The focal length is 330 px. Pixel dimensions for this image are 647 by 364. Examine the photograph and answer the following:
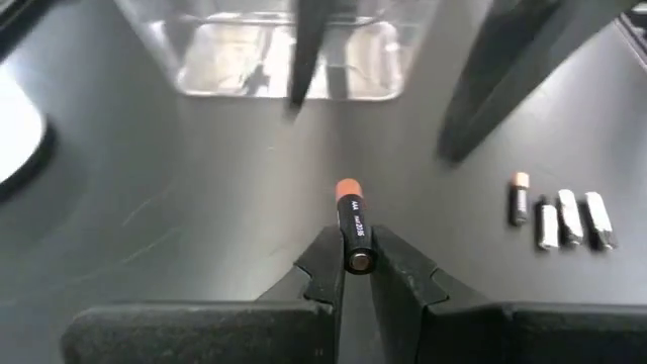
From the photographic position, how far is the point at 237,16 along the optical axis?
1.381 ft

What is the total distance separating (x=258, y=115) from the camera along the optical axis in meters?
0.325

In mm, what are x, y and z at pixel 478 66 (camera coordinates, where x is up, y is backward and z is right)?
(40, -110, 52)

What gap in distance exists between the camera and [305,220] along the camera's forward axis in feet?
0.853

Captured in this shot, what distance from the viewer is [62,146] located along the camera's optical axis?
0.988ft

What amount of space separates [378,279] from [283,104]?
271mm

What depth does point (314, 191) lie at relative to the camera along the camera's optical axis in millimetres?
275

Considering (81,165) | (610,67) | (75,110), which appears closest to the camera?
(81,165)

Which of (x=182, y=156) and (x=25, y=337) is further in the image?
(x=182, y=156)

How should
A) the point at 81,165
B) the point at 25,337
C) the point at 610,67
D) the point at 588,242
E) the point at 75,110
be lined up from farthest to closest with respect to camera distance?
1. the point at 610,67
2. the point at 75,110
3. the point at 81,165
4. the point at 588,242
5. the point at 25,337

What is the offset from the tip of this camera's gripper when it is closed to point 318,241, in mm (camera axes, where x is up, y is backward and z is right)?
(4, 19, -12)

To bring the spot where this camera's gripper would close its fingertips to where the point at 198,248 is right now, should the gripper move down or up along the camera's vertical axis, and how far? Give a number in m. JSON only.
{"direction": "down", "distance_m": 0.028}

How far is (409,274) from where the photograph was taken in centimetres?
7.1

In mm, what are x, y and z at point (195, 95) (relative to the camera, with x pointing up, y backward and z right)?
(94, -340, -137)

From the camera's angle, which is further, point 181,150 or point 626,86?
point 626,86

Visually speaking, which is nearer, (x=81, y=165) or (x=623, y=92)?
(x=81, y=165)

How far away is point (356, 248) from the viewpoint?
0.306 ft

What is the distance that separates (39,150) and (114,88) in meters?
0.094

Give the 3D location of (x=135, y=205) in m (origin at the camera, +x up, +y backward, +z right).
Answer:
(-0.016, -0.266, -0.156)

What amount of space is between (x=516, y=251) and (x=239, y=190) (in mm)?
224

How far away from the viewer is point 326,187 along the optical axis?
27.8cm

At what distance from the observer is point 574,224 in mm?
253

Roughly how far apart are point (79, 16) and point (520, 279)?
578 mm

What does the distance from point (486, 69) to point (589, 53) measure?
0.413 metres

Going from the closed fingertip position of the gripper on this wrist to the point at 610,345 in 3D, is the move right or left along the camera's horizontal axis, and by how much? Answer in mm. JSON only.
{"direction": "right", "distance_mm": 21}

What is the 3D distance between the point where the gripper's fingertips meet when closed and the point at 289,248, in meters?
0.145

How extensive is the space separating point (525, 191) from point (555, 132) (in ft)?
0.298
